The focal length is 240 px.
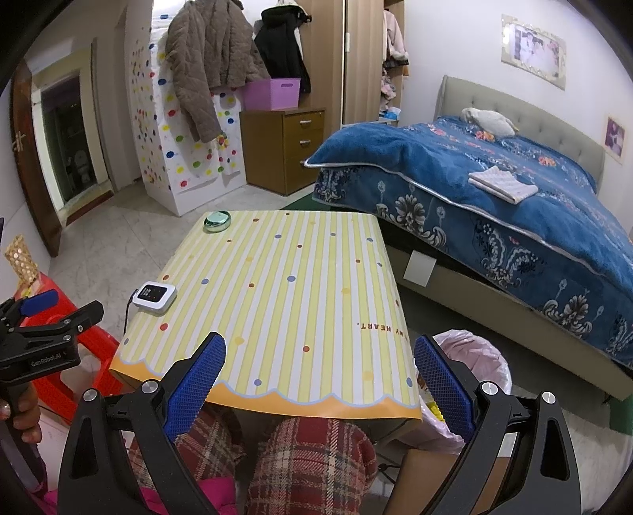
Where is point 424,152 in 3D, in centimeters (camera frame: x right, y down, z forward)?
(27.4, -30.6, 54.4)

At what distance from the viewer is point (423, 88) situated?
6.090ft

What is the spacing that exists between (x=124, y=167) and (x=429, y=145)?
3.18 meters

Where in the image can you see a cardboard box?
(427, 475)

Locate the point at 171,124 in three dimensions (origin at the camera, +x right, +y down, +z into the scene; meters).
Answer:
(-0.900, -0.878, 1.092)

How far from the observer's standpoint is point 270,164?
1.55 meters

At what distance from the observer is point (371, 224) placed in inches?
23.30

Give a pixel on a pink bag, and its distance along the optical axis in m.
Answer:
(471, 357), 0.513 m

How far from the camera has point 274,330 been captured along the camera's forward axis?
1.145ft

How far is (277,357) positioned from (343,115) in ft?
5.49

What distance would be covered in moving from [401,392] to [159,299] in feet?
1.34

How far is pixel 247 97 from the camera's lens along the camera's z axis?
4.368 feet

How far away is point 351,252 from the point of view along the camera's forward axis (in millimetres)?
492

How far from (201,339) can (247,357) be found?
0.08 metres

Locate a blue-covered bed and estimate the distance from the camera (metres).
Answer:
(495, 206), 0.465 metres

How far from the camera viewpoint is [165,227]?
1378 millimetres

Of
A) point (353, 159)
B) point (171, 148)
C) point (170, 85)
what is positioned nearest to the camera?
point (353, 159)

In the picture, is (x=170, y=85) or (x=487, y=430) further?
(x=170, y=85)

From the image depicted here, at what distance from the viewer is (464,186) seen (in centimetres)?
50.3

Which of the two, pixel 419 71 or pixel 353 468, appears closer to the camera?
pixel 353 468
